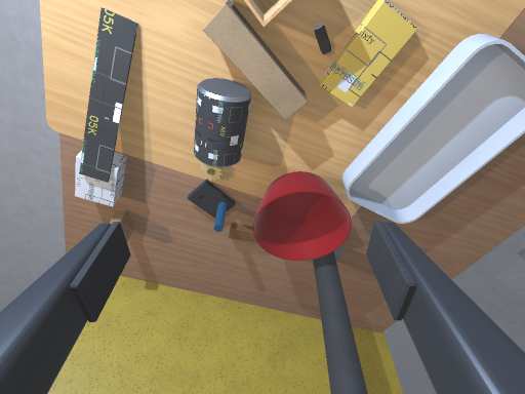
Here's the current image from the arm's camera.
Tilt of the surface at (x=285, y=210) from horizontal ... 0°
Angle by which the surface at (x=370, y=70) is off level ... 0°
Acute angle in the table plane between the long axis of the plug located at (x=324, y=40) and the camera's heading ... 27°
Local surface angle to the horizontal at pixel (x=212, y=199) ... 1°
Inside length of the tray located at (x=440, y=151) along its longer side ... 28 centimeters
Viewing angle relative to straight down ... 39°
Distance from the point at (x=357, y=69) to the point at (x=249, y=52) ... 15 centimeters
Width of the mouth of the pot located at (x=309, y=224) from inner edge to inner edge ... 16 centimeters
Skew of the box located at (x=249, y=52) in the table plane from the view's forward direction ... 43°
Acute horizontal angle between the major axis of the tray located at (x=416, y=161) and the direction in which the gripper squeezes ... 60°
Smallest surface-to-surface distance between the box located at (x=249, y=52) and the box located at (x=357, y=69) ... 2 centimeters
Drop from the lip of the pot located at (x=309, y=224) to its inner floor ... 8 centimeters
